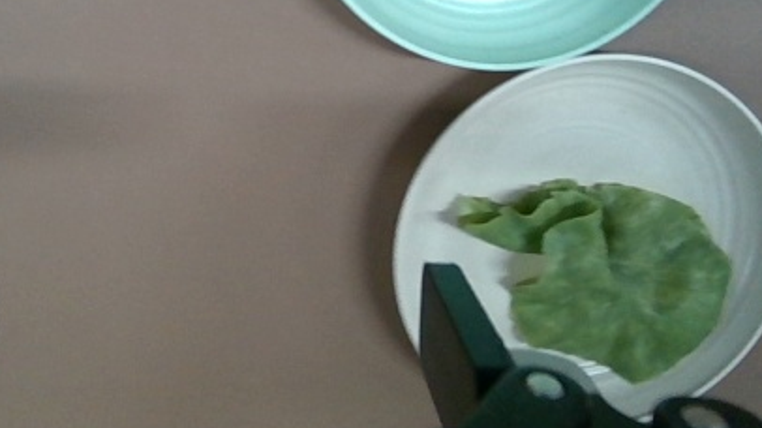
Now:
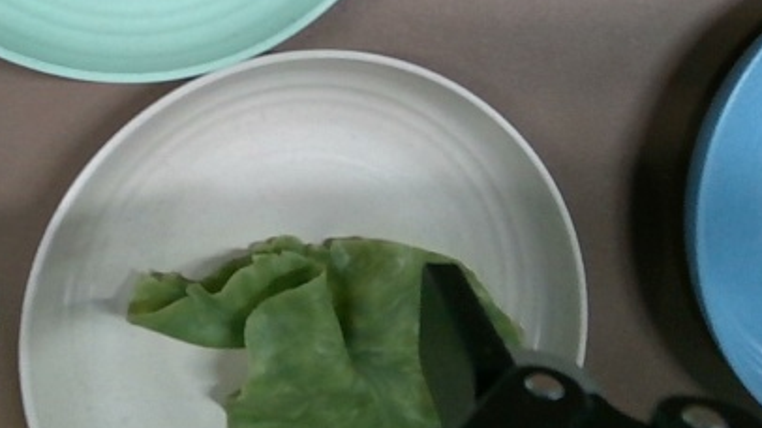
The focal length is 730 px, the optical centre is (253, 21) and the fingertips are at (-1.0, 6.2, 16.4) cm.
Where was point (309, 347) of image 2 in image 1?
[586, 257]
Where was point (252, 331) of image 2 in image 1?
[547, 243]
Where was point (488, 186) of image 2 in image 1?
[722, 156]
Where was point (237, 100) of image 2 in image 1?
[546, 82]
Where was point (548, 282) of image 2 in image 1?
[760, 227]
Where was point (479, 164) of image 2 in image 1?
[717, 140]
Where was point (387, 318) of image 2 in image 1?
[636, 242]
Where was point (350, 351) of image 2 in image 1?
[609, 262]
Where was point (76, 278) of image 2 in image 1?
[421, 197]
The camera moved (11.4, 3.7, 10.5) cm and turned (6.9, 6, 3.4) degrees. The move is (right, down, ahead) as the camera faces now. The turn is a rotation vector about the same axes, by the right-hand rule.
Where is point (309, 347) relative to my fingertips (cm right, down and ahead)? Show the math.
Match in image 1: (586, 257)
Lens distortion: small
With the camera's turn undone = (586, 257) rotated by (-6.9, -6, -3.4) degrees = (526, 327)
Parallax in x = 526 - 309 = 217 px
Pixels from centre = 526 - 253 = 273 px
Depth = (focal length × move right - pixels from centre × move ahead) / parallax = (730 × 11.4 - 273 × 10.5) / 217 = (8322 - 2866.5) / 217 = 5455.5 / 217 = 25.1 cm
Right of the camera = (x - centre x) × depth / focal length = (309 - 253) × 25.1 / 730 = 1.9 cm
Down from the camera = (y - centre y) × depth / focal length = (347 - 21) × 25.1 / 730 = 11.2 cm
Offset = (right, down, depth) - fingertips = (1.9, 11.2, 25.1) - (-1.0, 6.2, 16.4) = (2.9, 5.0, 8.7) cm
Would closing now pinch that exact spot? no
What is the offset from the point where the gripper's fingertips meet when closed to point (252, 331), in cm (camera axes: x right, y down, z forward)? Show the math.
Match in image 1: (547, 243)
Lens distortion: small
With the camera's turn undone = (547, 243) rotated by (-6.9, -6, -3.4) degrees = (487, 317)
Parallax in x = 487 - 252 = 235 px
Pixels from centre = 487 - 253 = 234 px
Depth = (focal length × move right - pixels from centre × move ahead) / parallax = (730 × 11.4 - 234 × 10.5) / 235 = (8322 - 2457) / 235 = 5865 / 235 = 25.0 cm
Right of the camera = (x - centre x) × depth / focal length = (252 - 253) × 25.0 / 730 = 0.0 cm
Down from the camera = (y - centre y) × depth / focal length = (331 - 21) × 25.0 / 730 = 10.6 cm
Offset = (right, down, depth) - fingertips = (0.0, 10.6, 25.0) - (-1.0, 6.2, 16.4) = (1.0, 4.4, 8.6) cm
Would closing now pinch that exact spot? no
